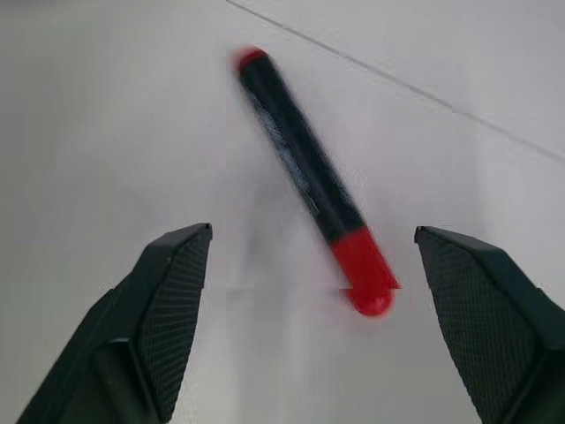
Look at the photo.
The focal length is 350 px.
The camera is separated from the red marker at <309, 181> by 6 in.
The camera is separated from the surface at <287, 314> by 5 in.
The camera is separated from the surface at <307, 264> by 6 in.
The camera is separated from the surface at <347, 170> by 7 in.
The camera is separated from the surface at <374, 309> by 6 in.
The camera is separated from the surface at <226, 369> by 5 in.
